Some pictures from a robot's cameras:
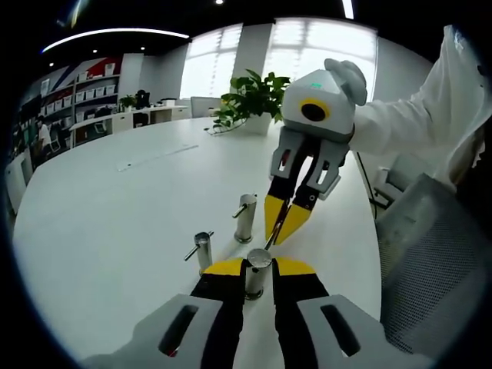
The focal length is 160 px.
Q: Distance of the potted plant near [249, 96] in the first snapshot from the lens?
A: 0.74 m
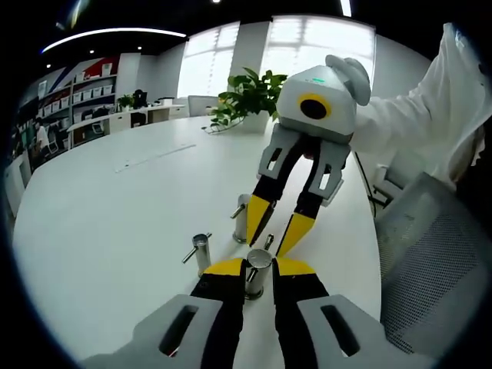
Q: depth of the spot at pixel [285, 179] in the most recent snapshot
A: 0.17 m
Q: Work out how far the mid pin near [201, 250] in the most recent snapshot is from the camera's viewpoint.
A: 0.12 m
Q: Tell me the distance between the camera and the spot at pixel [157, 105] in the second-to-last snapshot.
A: 2.78 m
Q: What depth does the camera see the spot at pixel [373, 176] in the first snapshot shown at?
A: 1.93 m
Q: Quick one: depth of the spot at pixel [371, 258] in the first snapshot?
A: 0.20 m
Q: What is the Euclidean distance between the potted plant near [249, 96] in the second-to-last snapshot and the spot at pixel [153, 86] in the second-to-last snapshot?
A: 5.32 m
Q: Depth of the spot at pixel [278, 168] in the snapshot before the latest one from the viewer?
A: 0.18 m
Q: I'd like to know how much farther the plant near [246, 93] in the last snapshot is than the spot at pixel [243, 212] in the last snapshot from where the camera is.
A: 0.55 m
